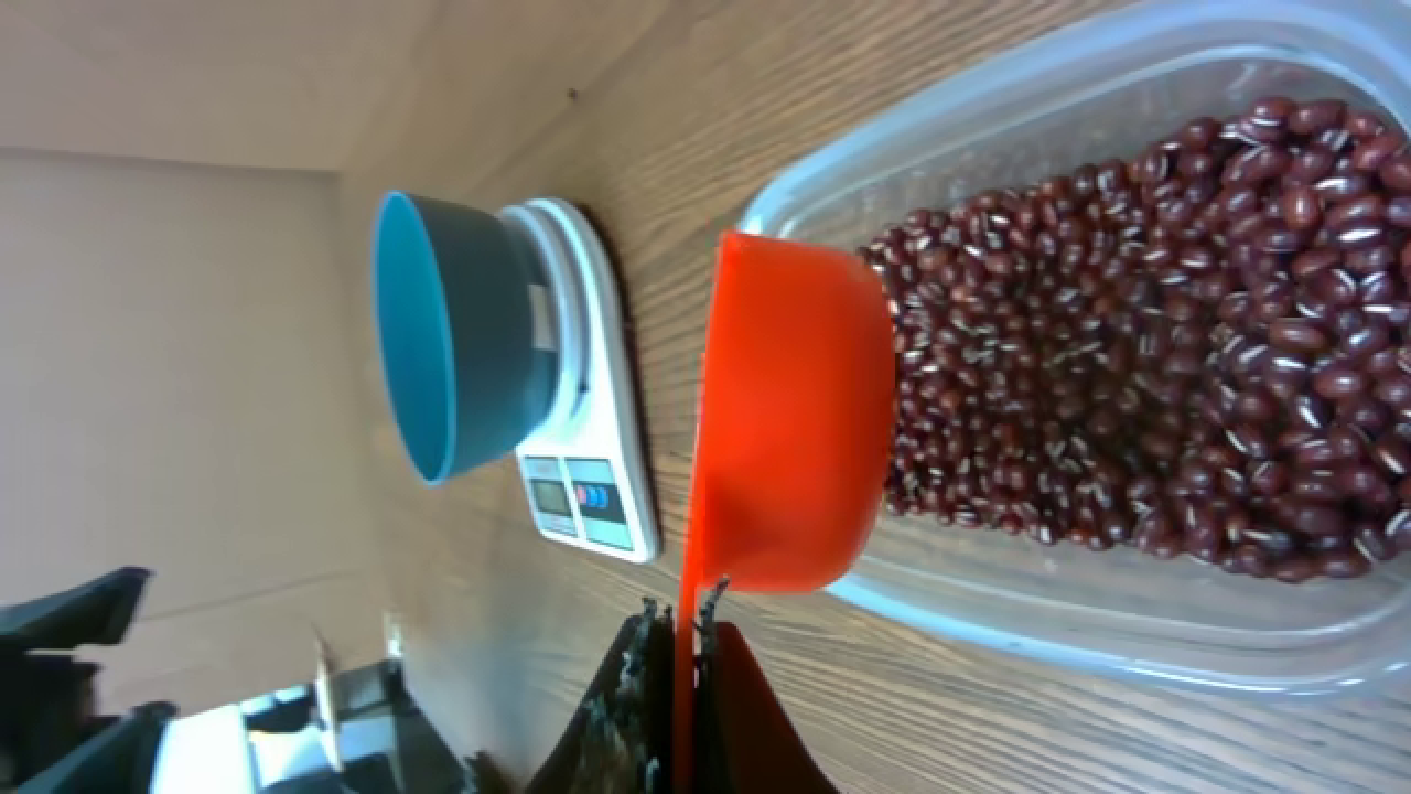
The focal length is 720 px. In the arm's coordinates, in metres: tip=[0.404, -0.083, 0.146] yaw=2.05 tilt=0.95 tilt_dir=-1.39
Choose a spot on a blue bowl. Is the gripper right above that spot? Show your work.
Blue bowl: pixel (468, 371)
Spot straight below the gripper: (1109, 491)
Gap right in the image ≈ -0.275 m
Gap up in the image ≈ -0.002 m
Image right, in the arm's axes = (cos(yaw), sin(yaw)) = (cos(2.05), sin(2.05)) = (-0.461, 0.887)
Image up, in the arm's axes = (-sin(yaw), cos(yaw)) = (-0.887, -0.461)
Move = gap right · image right + gap up · image up = -0.275 · (-0.461, 0.887) + (-0.002) · (-0.887, -0.461) = (0.129, -0.243) m
Goal = tip + move = (0.404, -0.083) + (0.129, -0.243) = (0.533, -0.326) m
Distance to move = √(0.129² + (-0.243)²) = 0.275 m
Lined up (within 0.02 m)? 0.275 ≥ 0.02, so no
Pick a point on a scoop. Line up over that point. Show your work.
Scoop: pixel (801, 362)
Spot straight below the gripper: (1109, 491)
Gap right in the image ≈ -0.004 m
Gap up in the image ≈ 0.037 m
Image right, in the arm's axes = (cos(yaw), sin(yaw)) = (cos(2.05), sin(2.05)) = (-0.461, 0.887)
Image up, in the arm's axes = (-sin(yaw), cos(yaw)) = (-0.887, -0.461)
Move = gap right · image right + gap up · image up = -0.004 · (-0.461, 0.887) + 0.037 · (-0.887, -0.461) = (-0.031, -0.021) m
Goal = tip + move = (0.404, -0.083) + (-0.031, -0.021) = (0.373, -0.104) m
Distance to move = √((-0.031)² + (-0.021)²) = 0.037 m
Lined up already (within 0.02 m)? 0.037 ≥ 0.02, so no
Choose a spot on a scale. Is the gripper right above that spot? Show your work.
Scale: pixel (580, 453)
Spot straight below the gripper: (1109, 491)
Gap right in the image ≈ -0.307 m
Gap up in the image ≈ -0.062 m (measured parallel to the ground, though from here the point appears above the landing spot)
Image right, in the arm's axes = (cos(yaw), sin(yaw)) = (cos(2.05), sin(2.05)) = (-0.461, 0.887)
Image up, in the arm's axes = (-sin(yaw), cos(yaw)) = (-0.887, -0.461)
Move = gap right · image right + gap up · image up = -0.307 · (-0.461, 0.887) + (-0.062) · (-0.887, -0.461) = (0.197, -0.244) m
Goal = tip + move = (0.404, -0.083) + (0.197, -0.244) = (0.601, -0.327) m
Distance to move = √(0.197² + (-0.244)²) = 0.314 m
Lined up (within 0.02 m)? 0.314 ≥ 0.02, so no
